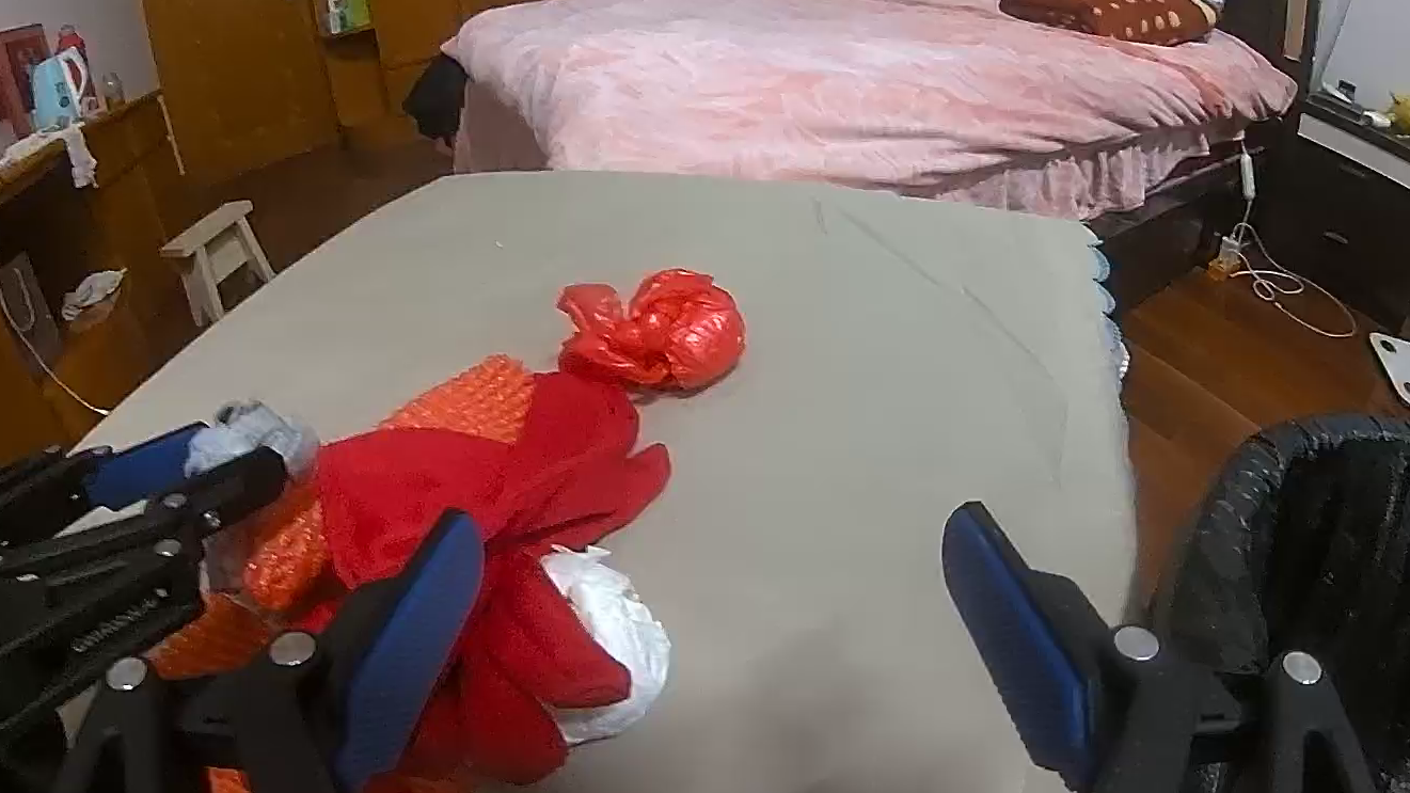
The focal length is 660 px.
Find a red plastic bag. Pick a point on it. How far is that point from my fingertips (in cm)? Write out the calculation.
Where the fingertips would meet: at (718, 513), depth ≈ 12.9 cm
Red plastic bag: at (679, 333), depth ≈ 27.8 cm
Forward = object depth − fingertip depth = 27.8 − 12.9 = 14.9 cm
Right of the fingertips ≈ -1.5 cm
Down from the fingertips ≈ -3.6 cm
Total distance = √(forward² + right² + down²) = √(14.9² + (-1.5)² + (-3.6)²) = 15.4 cm
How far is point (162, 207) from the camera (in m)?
1.526
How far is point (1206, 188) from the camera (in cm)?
111.6
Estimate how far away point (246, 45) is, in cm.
260.9
